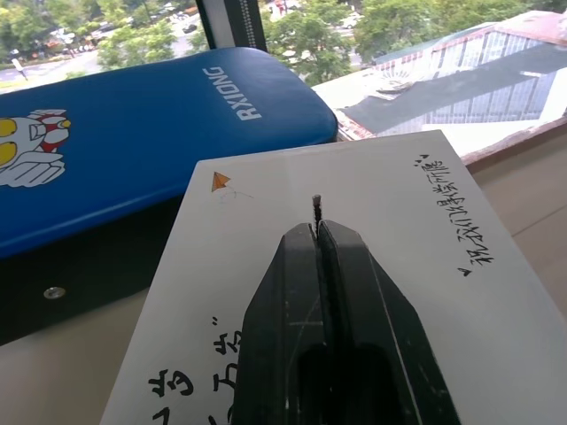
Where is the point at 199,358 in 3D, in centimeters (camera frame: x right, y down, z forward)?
(-2.4, 3.8, 9.0)

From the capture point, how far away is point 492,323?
9.6 cm

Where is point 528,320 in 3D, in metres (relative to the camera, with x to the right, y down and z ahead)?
(0.064, 0.030, 0.096)

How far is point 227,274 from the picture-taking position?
107 millimetres

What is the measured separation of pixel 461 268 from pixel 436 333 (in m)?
0.024

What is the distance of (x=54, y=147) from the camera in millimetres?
220

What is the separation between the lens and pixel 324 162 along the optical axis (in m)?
0.150

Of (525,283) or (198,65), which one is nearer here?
(525,283)

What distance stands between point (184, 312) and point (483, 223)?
0.101 m

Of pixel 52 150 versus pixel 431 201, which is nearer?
pixel 431 201

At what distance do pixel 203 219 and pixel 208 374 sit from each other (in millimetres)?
59

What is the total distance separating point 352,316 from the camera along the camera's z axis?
62 mm

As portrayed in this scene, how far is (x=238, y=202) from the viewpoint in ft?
0.445

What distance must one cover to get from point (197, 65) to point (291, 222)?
0.754ft

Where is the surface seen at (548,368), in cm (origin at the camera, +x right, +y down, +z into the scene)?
(6.2, 3.9, 8.6)

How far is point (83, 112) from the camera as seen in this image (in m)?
0.246

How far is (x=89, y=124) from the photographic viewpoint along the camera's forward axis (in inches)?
9.40

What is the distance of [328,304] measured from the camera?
0.070 m

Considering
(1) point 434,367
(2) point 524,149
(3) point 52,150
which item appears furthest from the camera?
(2) point 524,149

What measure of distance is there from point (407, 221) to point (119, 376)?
0.326ft

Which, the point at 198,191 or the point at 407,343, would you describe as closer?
the point at 407,343

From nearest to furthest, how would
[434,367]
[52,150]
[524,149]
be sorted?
[434,367]
[52,150]
[524,149]
